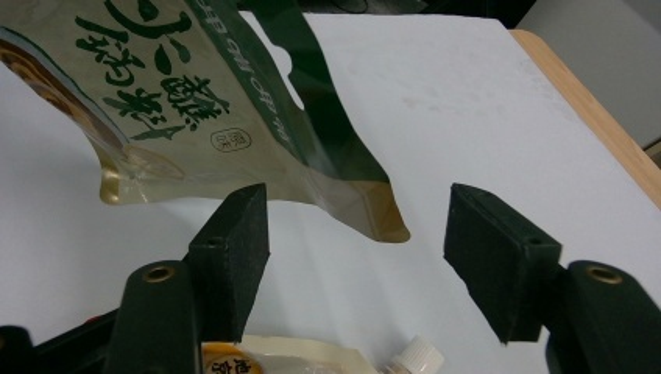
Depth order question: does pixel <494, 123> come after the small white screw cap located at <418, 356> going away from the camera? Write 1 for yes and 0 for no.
1
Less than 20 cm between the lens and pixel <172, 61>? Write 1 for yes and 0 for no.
1
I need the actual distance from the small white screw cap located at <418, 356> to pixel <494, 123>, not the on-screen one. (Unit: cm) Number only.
21.7
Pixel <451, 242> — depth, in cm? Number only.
9.7
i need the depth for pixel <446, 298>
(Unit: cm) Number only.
20.0
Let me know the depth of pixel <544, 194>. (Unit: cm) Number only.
26.4
